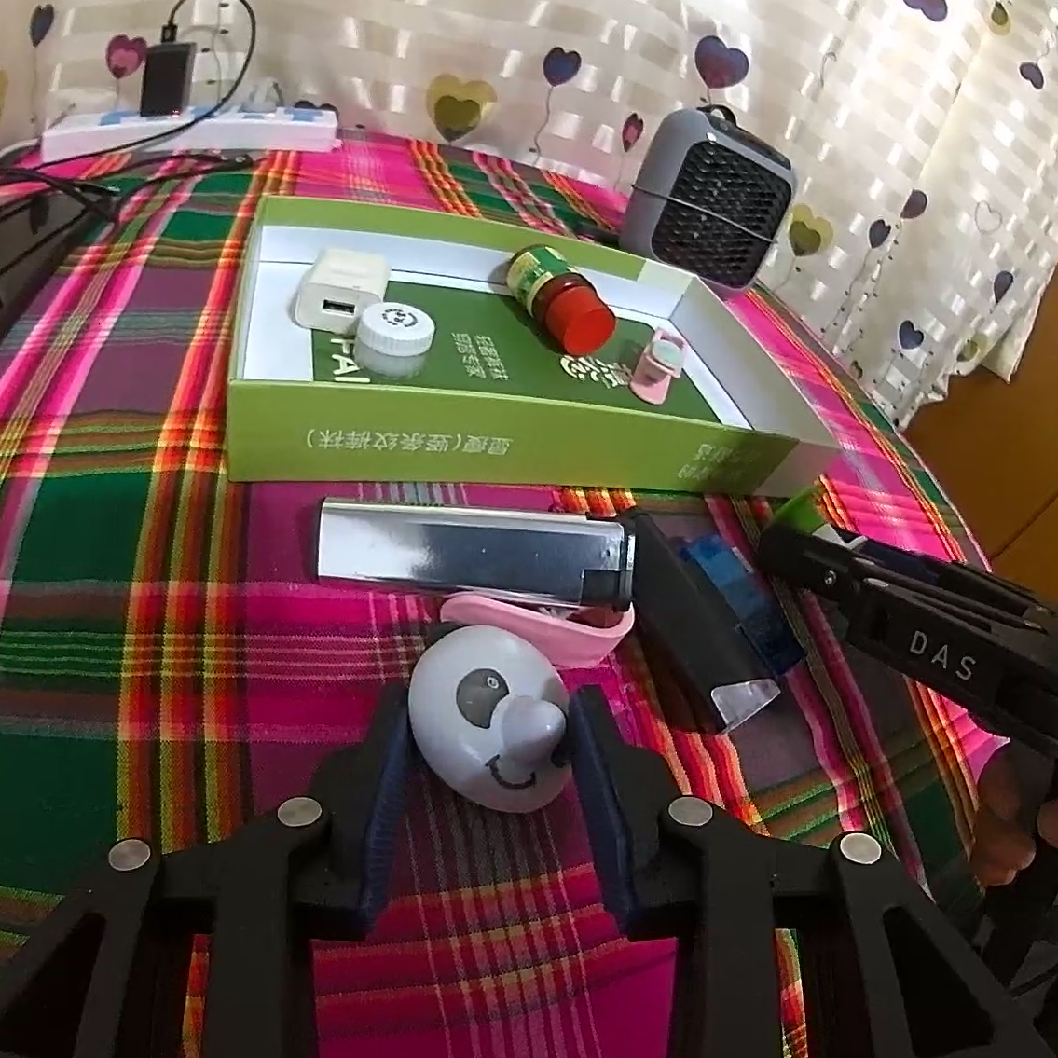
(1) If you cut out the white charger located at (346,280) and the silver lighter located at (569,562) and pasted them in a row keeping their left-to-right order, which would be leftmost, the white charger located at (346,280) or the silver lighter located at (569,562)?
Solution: the white charger
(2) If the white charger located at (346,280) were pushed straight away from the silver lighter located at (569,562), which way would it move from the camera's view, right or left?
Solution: left
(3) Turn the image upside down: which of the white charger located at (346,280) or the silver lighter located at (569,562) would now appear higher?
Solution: the silver lighter
